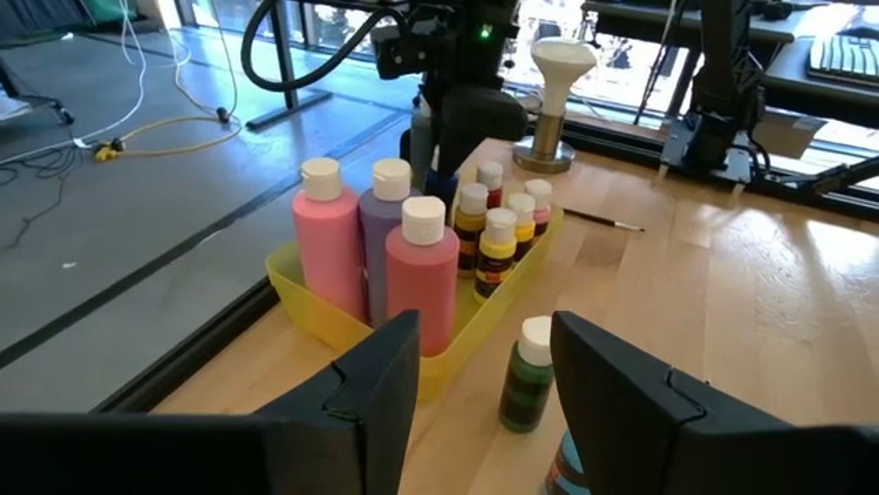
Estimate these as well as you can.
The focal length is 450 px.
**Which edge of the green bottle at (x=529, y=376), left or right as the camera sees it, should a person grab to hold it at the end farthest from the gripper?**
right

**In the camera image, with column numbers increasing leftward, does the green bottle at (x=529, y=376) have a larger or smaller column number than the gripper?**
smaller

